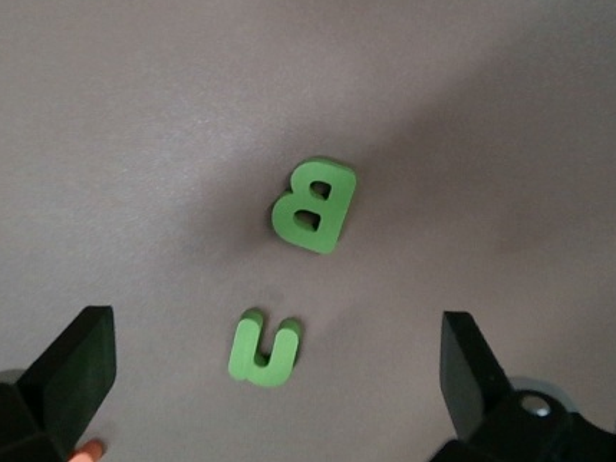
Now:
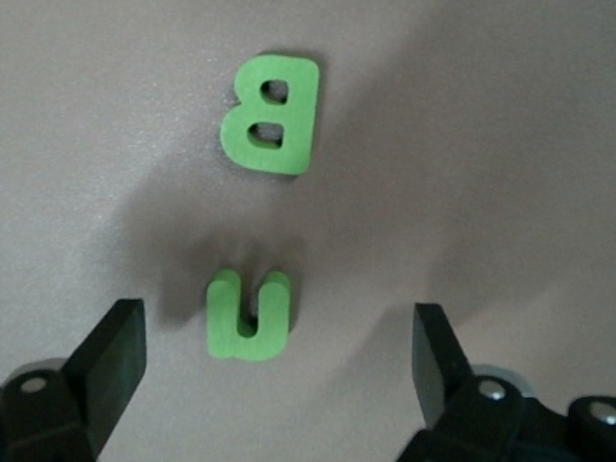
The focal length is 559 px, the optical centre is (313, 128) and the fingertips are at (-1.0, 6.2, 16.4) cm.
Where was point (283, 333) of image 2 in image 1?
[289, 367]
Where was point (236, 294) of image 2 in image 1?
[258, 332]
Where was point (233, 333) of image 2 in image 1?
[250, 362]
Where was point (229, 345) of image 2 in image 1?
[244, 370]
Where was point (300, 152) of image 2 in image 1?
[330, 238]
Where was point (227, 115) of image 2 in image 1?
[281, 199]
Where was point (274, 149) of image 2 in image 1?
[311, 232]
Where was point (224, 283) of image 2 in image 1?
[250, 321]
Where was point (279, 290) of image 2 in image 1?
[291, 334]
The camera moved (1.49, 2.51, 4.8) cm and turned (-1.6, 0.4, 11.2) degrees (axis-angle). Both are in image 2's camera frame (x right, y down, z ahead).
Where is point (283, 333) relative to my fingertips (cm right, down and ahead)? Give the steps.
Match in image 1: (289, 367)
Lens distortion: small
Without the rotation = (289, 367) rotated by (1.6, -0.4, -11.2) degrees = (330, 349)
Parallax in x = 330 - 283 = 47 px
Pixels from centre = 330 - 313 = 17 px
Depth = (focal length * move right - pixels from centre * move ahead) / parallax = (559 * 1.49 - 17 * 4.8) / 47 = (832.91 - 81.6) / 47 = 751.31 / 47 = 16.0 cm
Right of the camera = (x - centre x) * depth / focal length = (283 - 313) * 16.0 / 559 = -0.9 cm
Down from the camera = (y - centre y) * depth / focal length = (333 - 128) * 16.0 / 559 = 5.9 cm
From the fingertips = (right, down, depth) - fingertips = (-0.9, 5.9, 16.0) - (-1.0, 6.2, 16.4) = (0.1, -0.3, -0.4) cm
Would the fingertips close on that exact spot? yes
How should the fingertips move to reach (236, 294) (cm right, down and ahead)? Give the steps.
Match in image 1: (258, 332)
Lens distortion: small
Without the rotation = (258, 332) rotated by (1.6, -0.4, -11.2) degrees = (293, 322)
Parallax in x = 293 - 236 = 57 px
Pixels from centre = 293 - 313 = -20 px
Depth = (focal length * move right - pixels from centre * move ahead) / parallax = (559 * 1.49 - (-20) * 4.8) / 57 = (832.91 - (-96)) / 57 = 928.91 / 57 = 16.3 cm
Right of the camera = (x - centre x) * depth / focal length = (236 - 313) * 16.3 / 559 = -2.2 cm
Down from the camera = (y - centre y) * depth / focal length = (294 - 128) * 16.3 / 559 = 4.8 cm
From the fingertips = (right, down, depth) - fingertips = (-2.2, 4.8, 16.3) - (-1.0, 6.2, 16.4) = (-1.2, -1.4, -0.1) cm
Would the fingertips close on that exact spot? maybe
